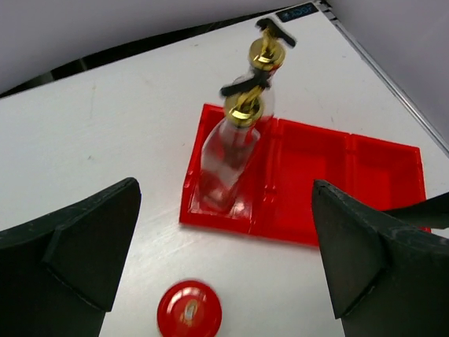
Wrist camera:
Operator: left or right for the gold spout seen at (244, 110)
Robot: right
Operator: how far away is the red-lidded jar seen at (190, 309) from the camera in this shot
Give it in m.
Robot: 0.310 m
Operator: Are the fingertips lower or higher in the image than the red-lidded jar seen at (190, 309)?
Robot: higher
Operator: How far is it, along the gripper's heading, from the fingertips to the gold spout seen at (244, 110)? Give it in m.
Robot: 0.111 m
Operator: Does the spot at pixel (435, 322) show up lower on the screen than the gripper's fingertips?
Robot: yes
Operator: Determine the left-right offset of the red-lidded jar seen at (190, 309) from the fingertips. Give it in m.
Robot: left by 0.040 m
